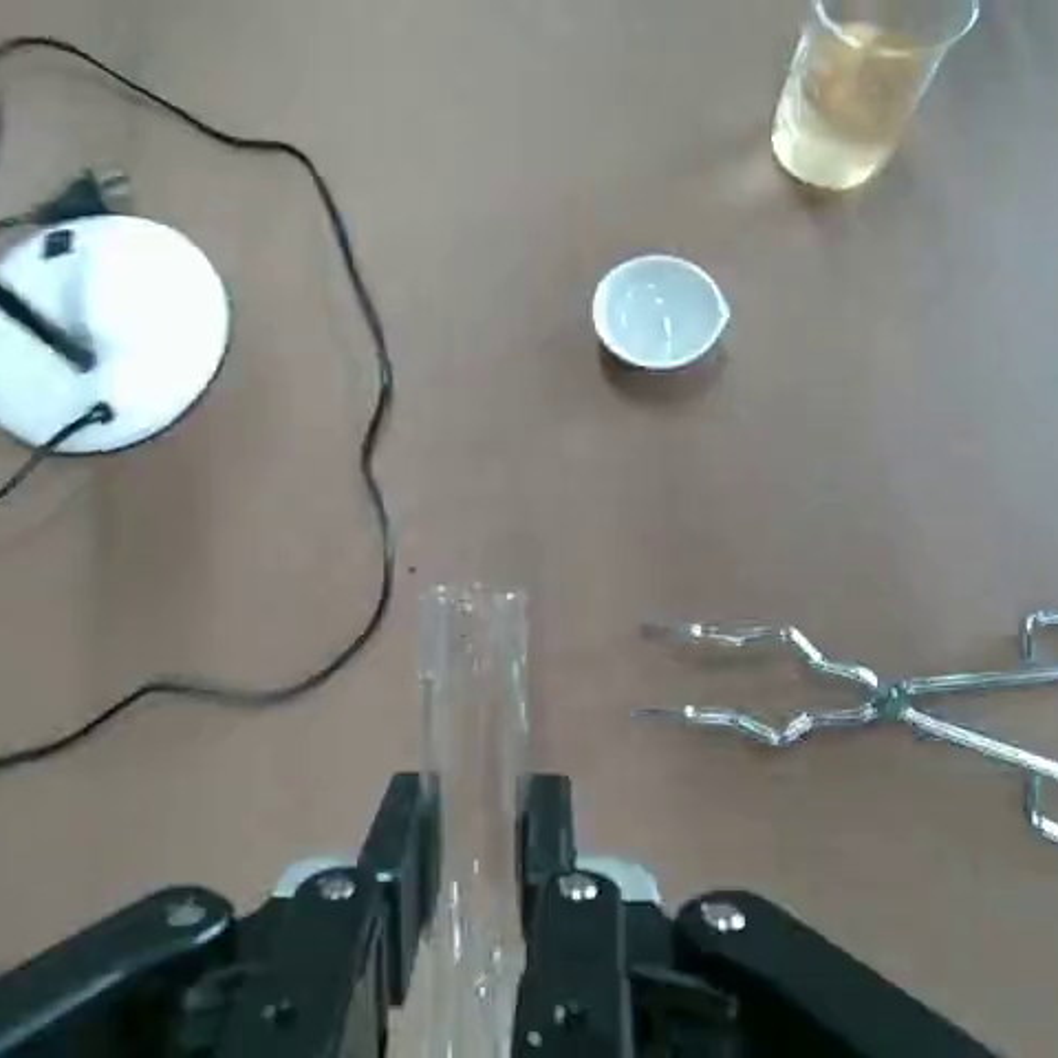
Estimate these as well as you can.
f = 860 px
How wide is the white dish @ (660,309), for grasping purposes in cm? Roughly is fine. Digits only.
7

